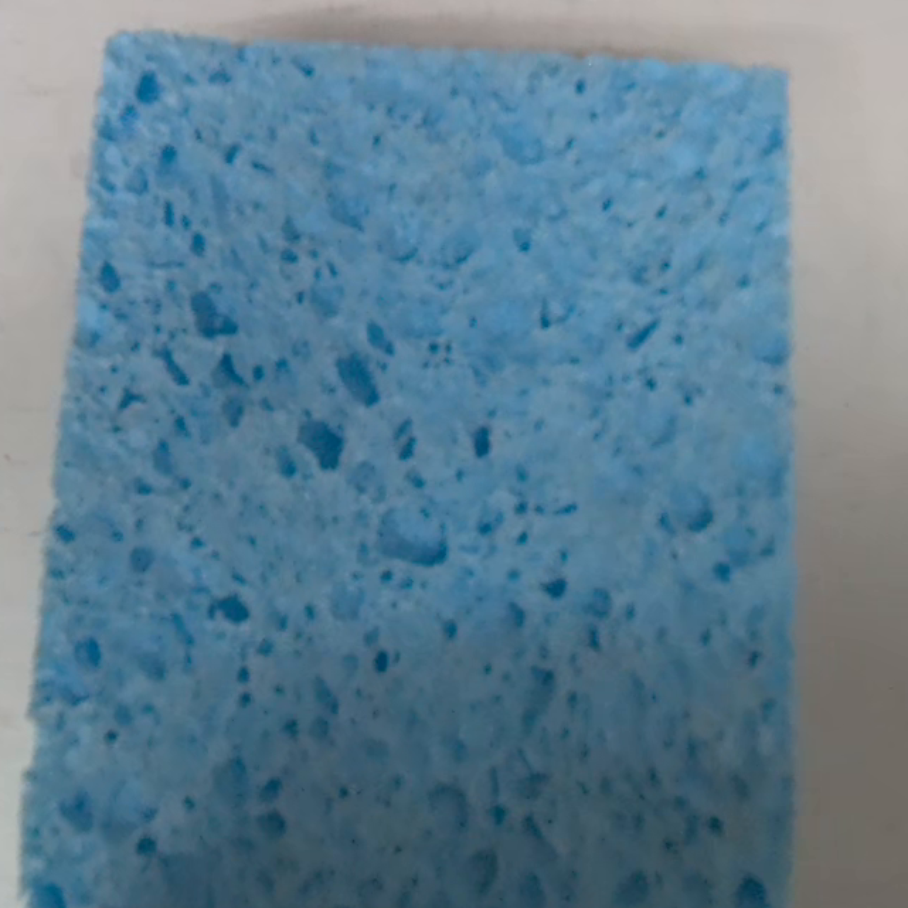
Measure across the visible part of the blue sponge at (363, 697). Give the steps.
True size ≈ 7.2 cm
Opposite edges: (35, 681), (792, 720)
Size in pixels = √((792 - 35)² + (720 - 681)²) = 758 px
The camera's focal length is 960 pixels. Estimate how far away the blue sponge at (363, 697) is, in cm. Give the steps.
Distance = focal length × true size / size in pixels = 960 × 7.2 / 758 = 9.1 cm
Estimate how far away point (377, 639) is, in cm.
9.2
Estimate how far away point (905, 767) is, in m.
0.120
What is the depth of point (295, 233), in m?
0.100
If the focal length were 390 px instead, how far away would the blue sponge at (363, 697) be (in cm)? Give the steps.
Distance = focal length × true size / size in pixels = 390 × 7.2 / 758 = 3.7 cm
